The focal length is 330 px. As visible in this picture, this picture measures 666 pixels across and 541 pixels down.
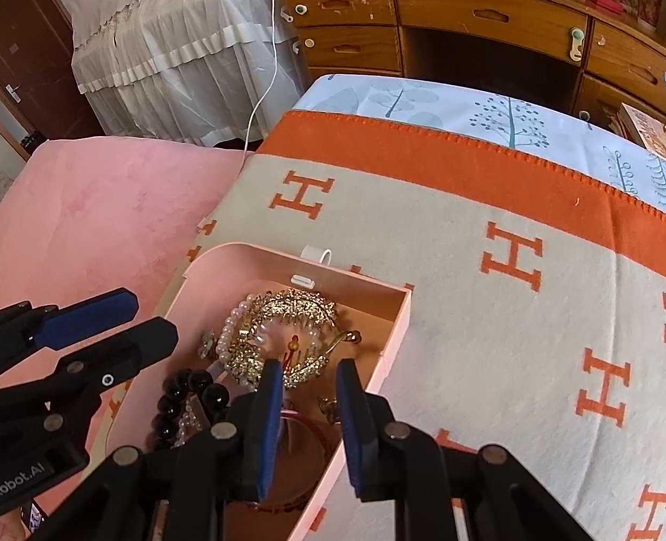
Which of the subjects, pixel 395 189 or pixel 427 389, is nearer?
pixel 427 389

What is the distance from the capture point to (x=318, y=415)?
0.563ft

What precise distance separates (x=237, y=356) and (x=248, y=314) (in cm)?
3.2

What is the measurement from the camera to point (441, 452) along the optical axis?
69mm

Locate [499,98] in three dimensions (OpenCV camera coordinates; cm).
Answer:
(19.1, -19.5, 29.4)

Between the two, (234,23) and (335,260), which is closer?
(335,260)

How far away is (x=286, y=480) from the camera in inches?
6.09

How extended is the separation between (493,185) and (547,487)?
22.1 centimetres

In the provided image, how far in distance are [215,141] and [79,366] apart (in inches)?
57.69

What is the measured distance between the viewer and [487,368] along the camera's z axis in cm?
17.2

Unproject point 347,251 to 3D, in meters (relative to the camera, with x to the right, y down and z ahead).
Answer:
(0.010, -0.014, 0.230)

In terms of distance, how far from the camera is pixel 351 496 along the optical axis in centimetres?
15.1

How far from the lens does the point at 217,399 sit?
0.521 feet

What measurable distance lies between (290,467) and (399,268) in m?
0.144

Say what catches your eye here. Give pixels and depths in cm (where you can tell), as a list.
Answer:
- brooch [291, 317]: 20.2 cm
- reddish bangle [302, 428]

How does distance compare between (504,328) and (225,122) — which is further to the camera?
(225,122)

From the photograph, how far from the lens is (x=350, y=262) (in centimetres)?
22.6

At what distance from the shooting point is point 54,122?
1778 mm
